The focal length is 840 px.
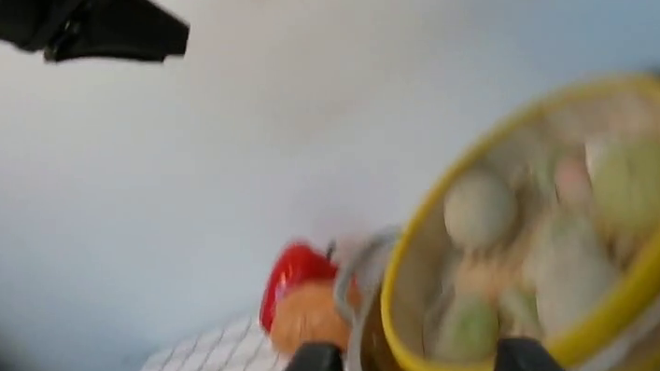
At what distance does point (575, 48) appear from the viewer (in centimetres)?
60.3

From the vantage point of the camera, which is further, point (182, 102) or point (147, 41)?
point (182, 102)

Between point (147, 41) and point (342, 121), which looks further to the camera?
point (342, 121)

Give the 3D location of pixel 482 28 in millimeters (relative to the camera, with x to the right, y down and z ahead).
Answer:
(112, -117, 619)

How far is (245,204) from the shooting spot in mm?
822

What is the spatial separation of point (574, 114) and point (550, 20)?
0.094 meters

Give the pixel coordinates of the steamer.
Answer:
(547,231)

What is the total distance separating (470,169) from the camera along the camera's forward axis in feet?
1.901

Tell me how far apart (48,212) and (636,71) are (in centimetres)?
63.9

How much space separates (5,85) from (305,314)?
37.6cm

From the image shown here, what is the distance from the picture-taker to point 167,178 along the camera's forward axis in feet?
2.755

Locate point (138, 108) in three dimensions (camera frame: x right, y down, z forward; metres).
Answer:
(-0.175, -0.071, 0.790)

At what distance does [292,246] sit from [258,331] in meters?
0.141

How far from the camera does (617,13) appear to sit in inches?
22.66

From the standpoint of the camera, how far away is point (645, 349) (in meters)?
0.386

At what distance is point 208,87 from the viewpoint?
2.454 feet

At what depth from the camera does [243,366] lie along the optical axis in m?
0.849
